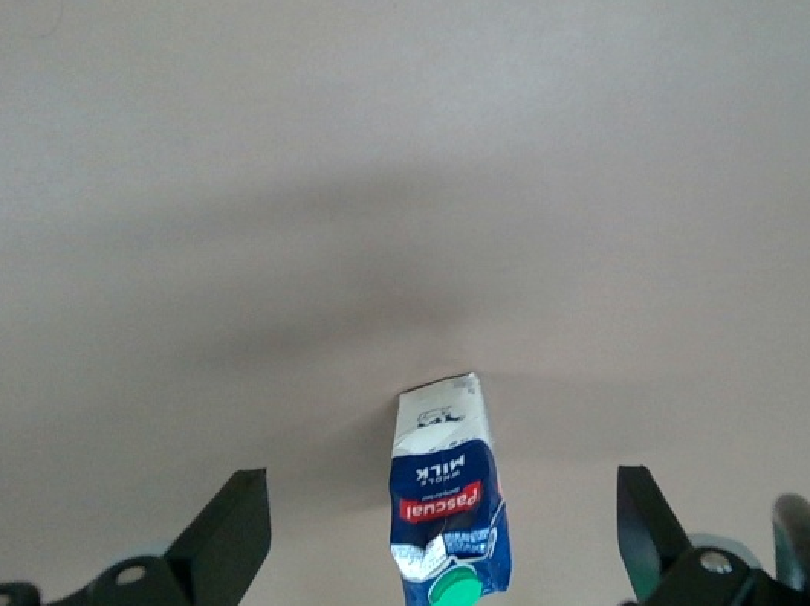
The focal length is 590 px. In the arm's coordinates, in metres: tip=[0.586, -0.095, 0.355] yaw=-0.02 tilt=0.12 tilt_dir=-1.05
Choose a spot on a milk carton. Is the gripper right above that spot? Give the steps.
Milk carton: at (450, 527)
Spot straight below the gripper: (440, 244)
Offset right in the picture ~ 0.002 m
Offset up in the picture ~ -0.136 m
Picture right, in the arm's axes = (cos(yaw), sin(yaw)) = (cos(-0.02), sin(-0.02)) = (1.000, -0.020)
Picture up, in the arm's axes = (-sin(yaw), cos(yaw)) = (0.020, 1.000)
Move = offset right * picture right + offset up * picture up = 0.002 * (1.000, -0.020) + (-0.136) * (0.020, 1.000) = (-0.001, -0.136) m
Goal = tip + move = (0.586, -0.095) + (-0.001, -0.136) = (0.585, -0.231) m
Length of the move = sqrt((-0.001)**2 + (-0.136)**2) = 0.136 m
Lined up (within 0.02 m)? 0.136 >= 0.02, so no
